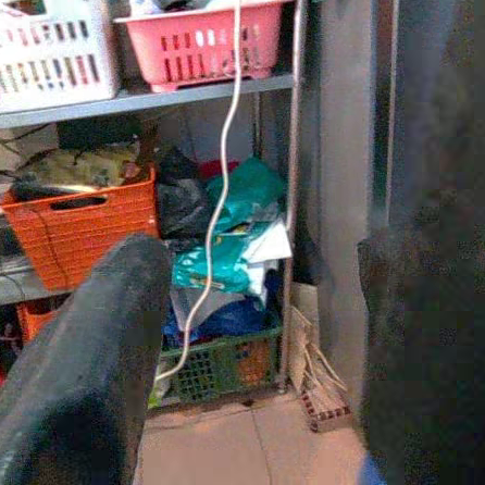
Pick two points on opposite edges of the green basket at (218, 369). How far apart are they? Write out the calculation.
True span ≈ 27.2 cm
Edge pixels: (171, 387), (277, 348)
Apparent span = √((277 - 171)² + (387 - 348)²) = 113 px
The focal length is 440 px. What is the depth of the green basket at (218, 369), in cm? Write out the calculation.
Depth = focal length × true span / apparent span = 440 × 27.2 / 113 = 105.9 cm
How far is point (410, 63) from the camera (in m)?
0.60
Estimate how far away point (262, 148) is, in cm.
117.4
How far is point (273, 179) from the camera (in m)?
1.05
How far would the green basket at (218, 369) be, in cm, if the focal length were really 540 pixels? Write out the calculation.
Depth = focal length × true span / apparent span = 540 × 27.2 / 113 = 130.0 cm
